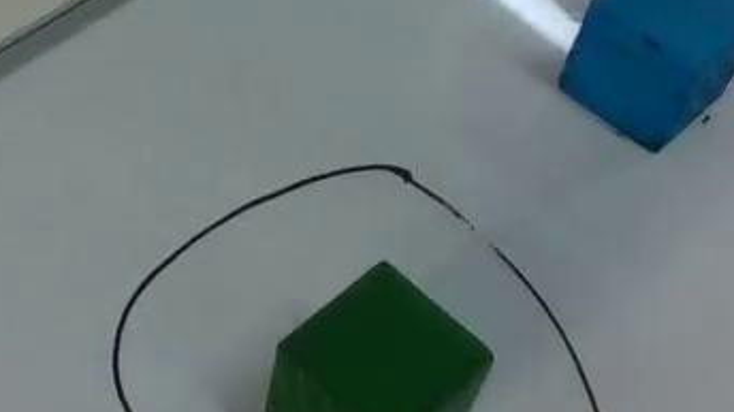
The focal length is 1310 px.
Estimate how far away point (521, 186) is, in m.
0.507
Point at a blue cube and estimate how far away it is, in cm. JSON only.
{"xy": [660, 45], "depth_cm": 48.8}
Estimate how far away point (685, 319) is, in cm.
47.5
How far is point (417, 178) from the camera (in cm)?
50.9
